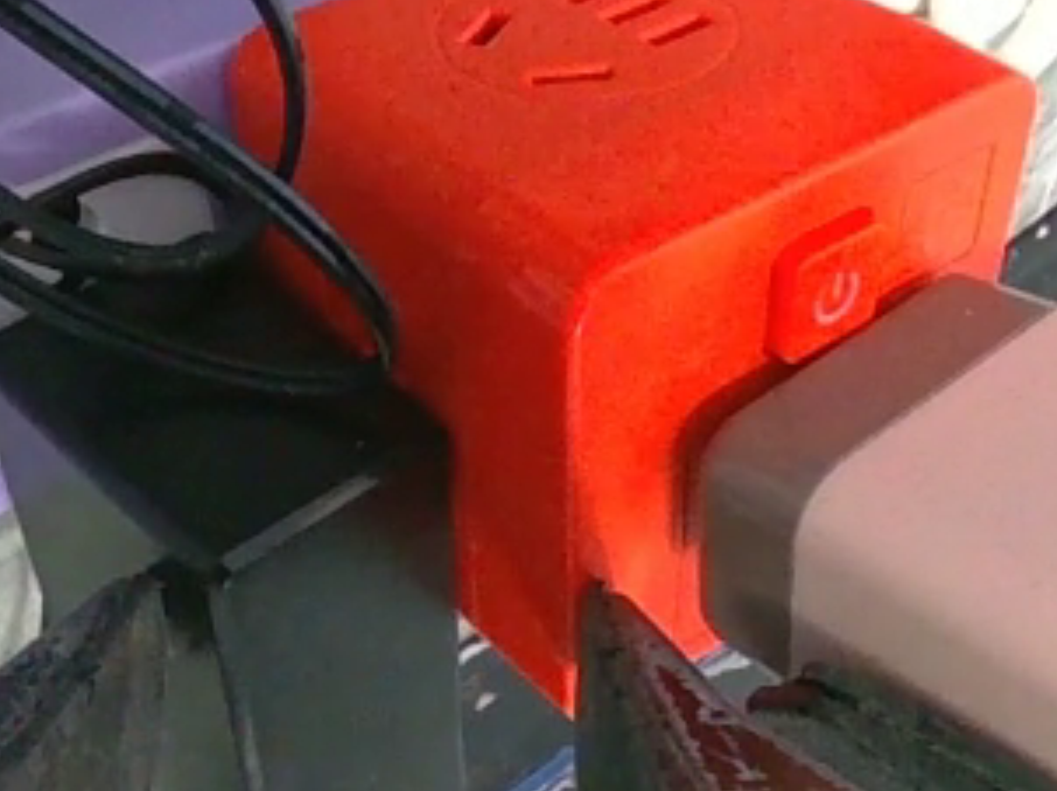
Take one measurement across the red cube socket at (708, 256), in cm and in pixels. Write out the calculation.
Real size ≈ 6.5 cm
Opposite edges: (402, 374), (1026, 134)
Size in the image = sqrt((1026 - 402)^2 + (374 - 134)^2) = 669 px
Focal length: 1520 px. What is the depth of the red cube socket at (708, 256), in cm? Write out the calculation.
Distance from the camera = focal length * real size / size in the image = 1520 * 6.5 / 669 = 14.8 cm
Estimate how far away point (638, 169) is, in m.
0.134
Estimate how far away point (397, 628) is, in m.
0.156
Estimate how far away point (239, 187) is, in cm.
13.2
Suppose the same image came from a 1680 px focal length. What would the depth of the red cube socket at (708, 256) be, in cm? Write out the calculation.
Distance from the camera = focal length * real size / size in the image = 1680 * 6.5 / 669 = 16.3 cm
